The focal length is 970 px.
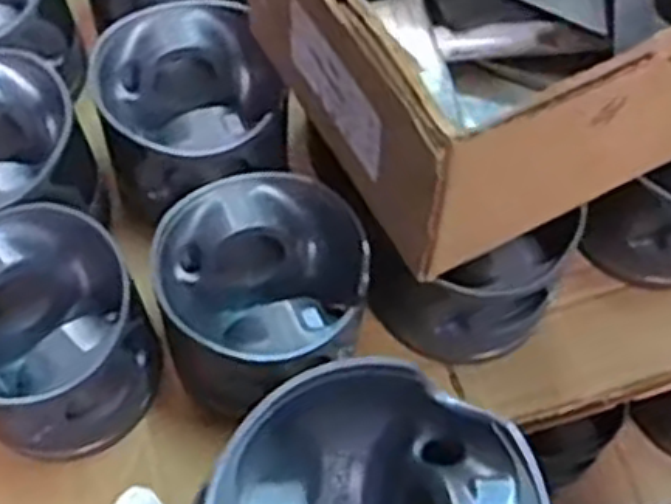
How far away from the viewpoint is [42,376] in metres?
0.385

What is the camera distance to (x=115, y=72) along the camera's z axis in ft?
1.522

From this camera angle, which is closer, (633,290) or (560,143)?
(560,143)

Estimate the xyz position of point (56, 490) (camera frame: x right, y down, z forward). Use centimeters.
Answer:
(-12.5, 10.7, 42.6)

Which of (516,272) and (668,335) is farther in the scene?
(668,335)

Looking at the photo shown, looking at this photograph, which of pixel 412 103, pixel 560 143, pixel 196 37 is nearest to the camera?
pixel 412 103

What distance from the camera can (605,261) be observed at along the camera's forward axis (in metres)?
0.476

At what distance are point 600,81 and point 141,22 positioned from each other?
0.228 m

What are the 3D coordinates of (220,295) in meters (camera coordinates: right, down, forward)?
(-0.051, 0.020, 0.431)

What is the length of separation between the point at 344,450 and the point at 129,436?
0.607 feet

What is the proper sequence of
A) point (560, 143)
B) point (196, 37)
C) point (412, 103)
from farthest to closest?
1. point (196, 37)
2. point (560, 143)
3. point (412, 103)

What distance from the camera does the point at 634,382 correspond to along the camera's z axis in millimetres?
459

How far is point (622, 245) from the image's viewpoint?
0.460m

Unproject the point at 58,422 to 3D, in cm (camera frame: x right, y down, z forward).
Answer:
(-11.2, 6.9, 38.4)

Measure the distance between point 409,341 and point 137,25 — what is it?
0.643ft

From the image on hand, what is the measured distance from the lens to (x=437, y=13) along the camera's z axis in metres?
0.415

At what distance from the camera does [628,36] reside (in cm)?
41.3

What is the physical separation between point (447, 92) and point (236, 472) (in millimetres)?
228

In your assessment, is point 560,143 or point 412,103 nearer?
point 412,103

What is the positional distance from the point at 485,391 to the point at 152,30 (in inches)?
9.09

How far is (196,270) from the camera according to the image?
1.394 ft

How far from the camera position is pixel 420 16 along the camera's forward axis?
414mm

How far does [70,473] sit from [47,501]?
0.016 meters
